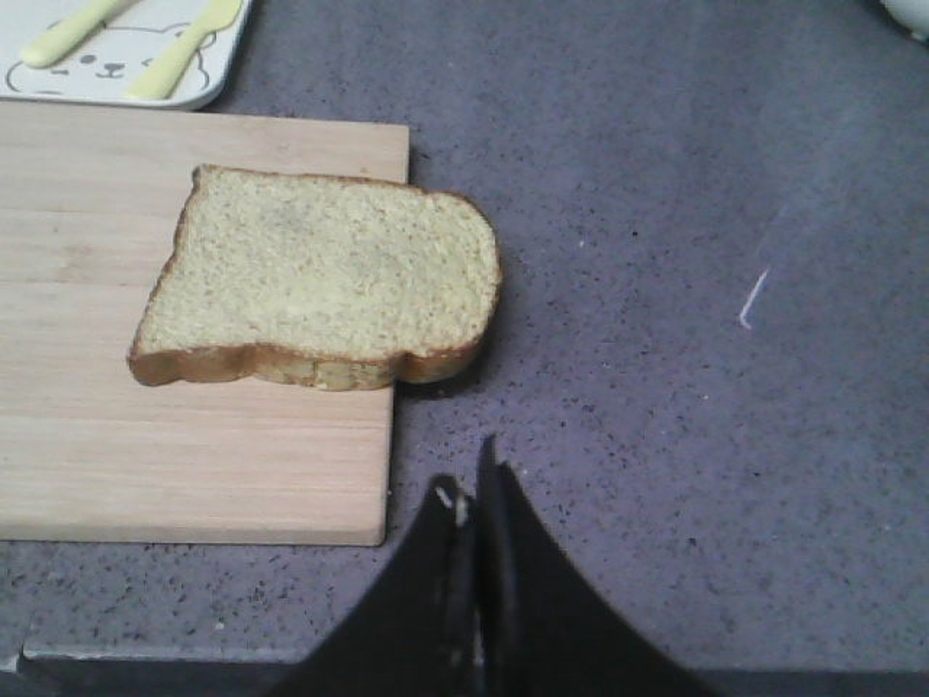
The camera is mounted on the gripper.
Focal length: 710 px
How much lateral travel brings the tool tip in line with the bread? Round it.
0.07m to the left
Estimate how much forward motion is left before the fingertips come level with the bread. Round it.
0.19m
